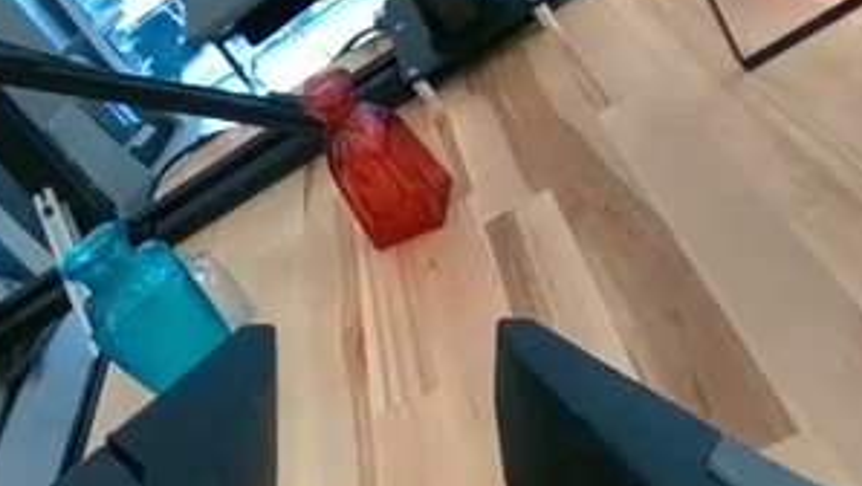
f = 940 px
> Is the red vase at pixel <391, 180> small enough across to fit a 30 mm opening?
no
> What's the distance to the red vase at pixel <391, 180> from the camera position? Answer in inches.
about 23.2 in
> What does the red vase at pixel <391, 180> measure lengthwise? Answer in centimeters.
about 11.8 cm
